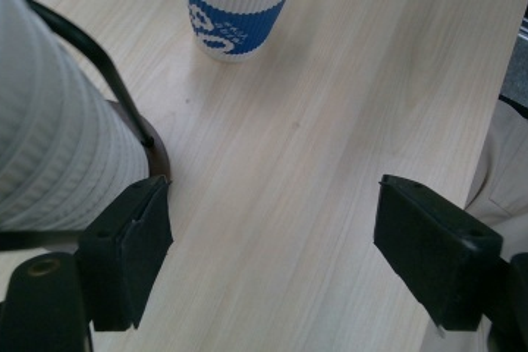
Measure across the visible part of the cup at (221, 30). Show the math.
Physical size ≈ 5.3 cm
Endpoints: (194, 30), (270, 30)
Size in pixels = 270 − 194 = 76 px
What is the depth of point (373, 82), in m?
0.27
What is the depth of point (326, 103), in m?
0.26
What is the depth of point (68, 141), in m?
0.10
